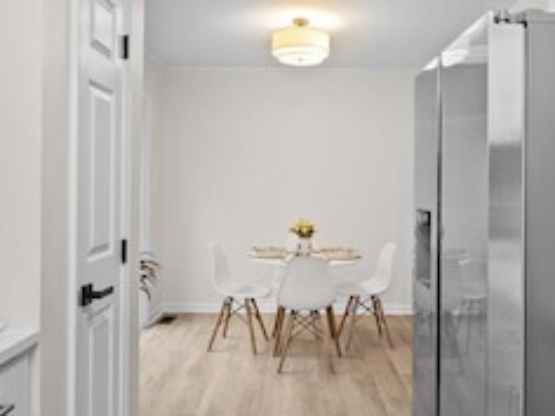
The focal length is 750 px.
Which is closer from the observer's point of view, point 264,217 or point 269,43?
point 269,43

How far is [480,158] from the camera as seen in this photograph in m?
2.21

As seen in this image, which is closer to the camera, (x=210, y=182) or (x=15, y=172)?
(x=15, y=172)

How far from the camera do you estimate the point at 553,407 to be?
2.05m

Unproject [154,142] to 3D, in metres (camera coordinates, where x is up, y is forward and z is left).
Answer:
(0.64, 7.21, 1.17)

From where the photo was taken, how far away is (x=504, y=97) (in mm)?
2069

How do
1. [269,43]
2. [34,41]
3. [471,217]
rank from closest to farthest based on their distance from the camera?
1. [34,41]
2. [471,217]
3. [269,43]

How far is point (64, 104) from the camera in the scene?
2.20m

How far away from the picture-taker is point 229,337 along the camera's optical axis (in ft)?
21.2

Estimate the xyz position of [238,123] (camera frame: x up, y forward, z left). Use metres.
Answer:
(0.86, 7.57, 0.39)

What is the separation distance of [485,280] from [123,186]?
1480 mm

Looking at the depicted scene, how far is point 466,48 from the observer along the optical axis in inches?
92.4

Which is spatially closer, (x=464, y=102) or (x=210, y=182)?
(x=464, y=102)

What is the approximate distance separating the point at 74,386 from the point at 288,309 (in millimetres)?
3371

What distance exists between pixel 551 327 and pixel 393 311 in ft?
18.7

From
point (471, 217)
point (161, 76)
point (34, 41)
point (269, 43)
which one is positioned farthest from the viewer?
point (161, 76)

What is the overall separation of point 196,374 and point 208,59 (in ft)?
10.4

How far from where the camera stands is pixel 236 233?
24.9 feet

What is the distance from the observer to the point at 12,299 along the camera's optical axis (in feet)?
6.48

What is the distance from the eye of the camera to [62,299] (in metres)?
2.19

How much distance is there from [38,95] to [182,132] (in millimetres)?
5665

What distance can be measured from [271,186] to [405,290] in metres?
1.72

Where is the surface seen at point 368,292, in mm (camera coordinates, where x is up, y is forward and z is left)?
(-676, 6073, -733)
